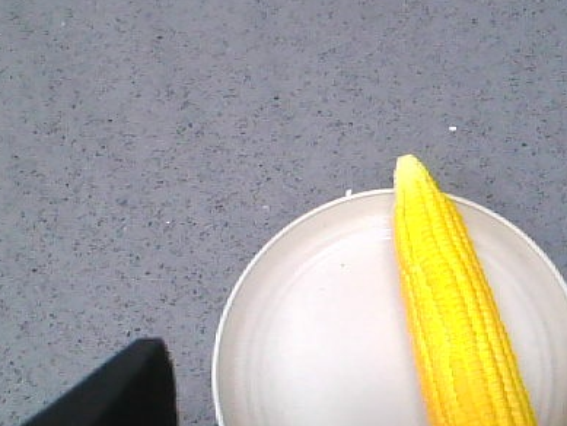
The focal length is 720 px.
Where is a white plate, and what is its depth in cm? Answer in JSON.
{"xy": [319, 410], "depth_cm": 38.3}
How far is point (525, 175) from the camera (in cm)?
46.6
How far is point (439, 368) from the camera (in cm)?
35.1
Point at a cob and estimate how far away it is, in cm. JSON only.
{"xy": [483, 420], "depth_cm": 33.7}
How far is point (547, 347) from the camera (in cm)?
39.3
